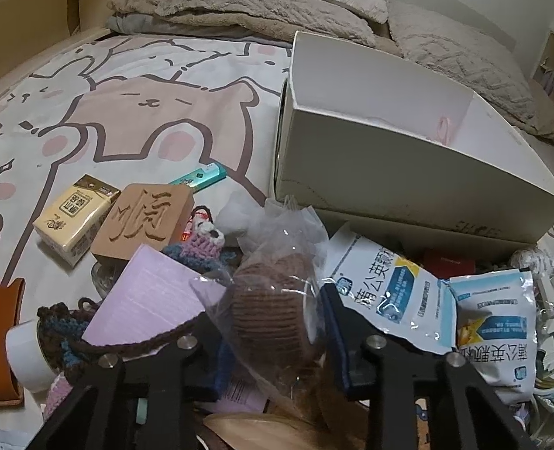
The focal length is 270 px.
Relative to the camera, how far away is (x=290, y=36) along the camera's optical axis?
618 millimetres

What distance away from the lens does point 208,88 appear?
392 mm

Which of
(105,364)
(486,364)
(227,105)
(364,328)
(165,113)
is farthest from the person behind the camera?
(227,105)

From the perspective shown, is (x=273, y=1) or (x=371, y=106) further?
(x=273, y=1)

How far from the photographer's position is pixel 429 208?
17.1 centimetres

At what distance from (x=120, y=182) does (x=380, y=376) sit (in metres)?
0.265

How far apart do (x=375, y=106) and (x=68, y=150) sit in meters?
0.428

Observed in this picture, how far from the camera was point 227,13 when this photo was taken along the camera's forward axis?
0.569 meters

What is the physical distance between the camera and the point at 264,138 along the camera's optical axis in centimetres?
31.5

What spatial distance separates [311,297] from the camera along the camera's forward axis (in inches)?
3.84

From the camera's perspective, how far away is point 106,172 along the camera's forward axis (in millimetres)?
237

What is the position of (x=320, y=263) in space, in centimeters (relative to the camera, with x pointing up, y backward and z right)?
(-2.1, -14.4, 2.4)

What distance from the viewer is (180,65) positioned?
0.439 meters

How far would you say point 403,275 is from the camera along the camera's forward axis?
0.147 metres

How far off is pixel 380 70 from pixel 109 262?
390mm

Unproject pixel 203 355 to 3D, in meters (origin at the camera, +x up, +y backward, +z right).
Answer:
(-0.041, -0.075, -0.023)

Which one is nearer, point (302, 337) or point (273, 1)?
point (302, 337)

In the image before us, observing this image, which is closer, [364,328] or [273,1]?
[364,328]

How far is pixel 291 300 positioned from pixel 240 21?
77.2 cm

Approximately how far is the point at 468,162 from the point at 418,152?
39mm

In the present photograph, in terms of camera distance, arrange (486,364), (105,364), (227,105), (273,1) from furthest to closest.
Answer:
(273,1) > (227,105) > (486,364) > (105,364)

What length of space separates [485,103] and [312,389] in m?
0.437

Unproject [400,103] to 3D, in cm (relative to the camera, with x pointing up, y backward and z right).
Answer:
(18.6, -34.8, 18.9)
